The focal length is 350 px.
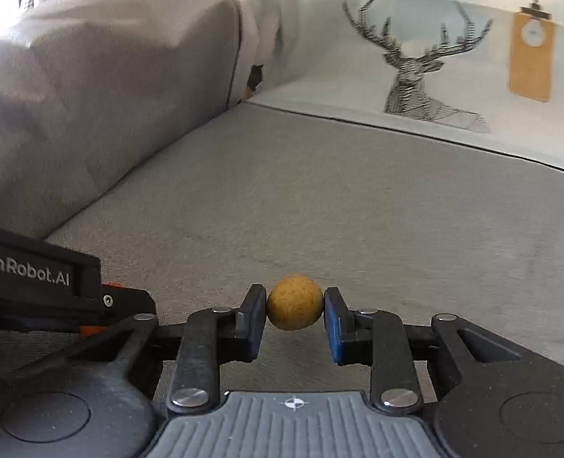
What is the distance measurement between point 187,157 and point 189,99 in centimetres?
5.5

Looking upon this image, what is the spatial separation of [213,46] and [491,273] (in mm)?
296

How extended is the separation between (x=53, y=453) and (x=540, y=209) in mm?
327

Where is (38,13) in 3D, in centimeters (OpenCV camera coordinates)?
(-21.1, -17.9, 20.7)

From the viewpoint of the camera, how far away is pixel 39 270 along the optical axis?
0.312 feet

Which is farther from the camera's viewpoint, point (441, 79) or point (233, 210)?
point (441, 79)

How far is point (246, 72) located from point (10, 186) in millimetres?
281

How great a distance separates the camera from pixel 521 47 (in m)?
0.32

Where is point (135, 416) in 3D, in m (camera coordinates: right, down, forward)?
(-0.025, 0.032, 0.050)

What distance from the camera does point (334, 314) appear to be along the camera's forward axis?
0.11 meters

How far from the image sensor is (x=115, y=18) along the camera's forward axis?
0.23m

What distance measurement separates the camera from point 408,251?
22.4 centimetres

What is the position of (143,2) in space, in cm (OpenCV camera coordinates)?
(-13.1, -20.6, 26.1)

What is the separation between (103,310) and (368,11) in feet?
1.48

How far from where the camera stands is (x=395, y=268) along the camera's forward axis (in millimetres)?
214

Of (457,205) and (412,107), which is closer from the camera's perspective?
(457,205)

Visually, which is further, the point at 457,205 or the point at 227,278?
the point at 457,205

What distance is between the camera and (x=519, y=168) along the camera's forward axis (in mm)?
286

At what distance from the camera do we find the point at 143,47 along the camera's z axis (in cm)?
23.5

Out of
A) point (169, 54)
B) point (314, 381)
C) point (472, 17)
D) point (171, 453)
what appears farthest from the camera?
point (472, 17)

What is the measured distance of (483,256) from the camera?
214 mm

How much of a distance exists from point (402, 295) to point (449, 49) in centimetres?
34.2

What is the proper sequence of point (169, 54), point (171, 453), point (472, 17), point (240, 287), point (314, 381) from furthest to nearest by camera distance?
point (472, 17)
point (169, 54)
point (240, 287)
point (314, 381)
point (171, 453)
